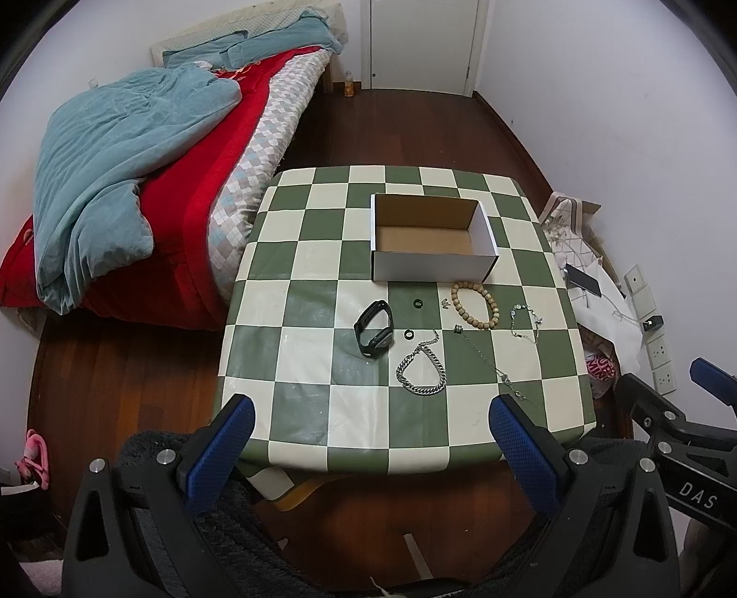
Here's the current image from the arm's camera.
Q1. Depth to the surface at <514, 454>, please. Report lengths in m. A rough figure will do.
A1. Approx. 0.08 m.

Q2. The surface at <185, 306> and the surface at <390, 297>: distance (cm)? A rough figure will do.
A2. Approx. 48 cm.

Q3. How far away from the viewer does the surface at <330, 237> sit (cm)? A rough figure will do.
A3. Approx. 47 cm.

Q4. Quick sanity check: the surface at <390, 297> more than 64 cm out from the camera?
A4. No.

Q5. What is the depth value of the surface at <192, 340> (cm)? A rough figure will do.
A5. Approx. 85 cm.

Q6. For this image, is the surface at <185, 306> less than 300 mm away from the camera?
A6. No.

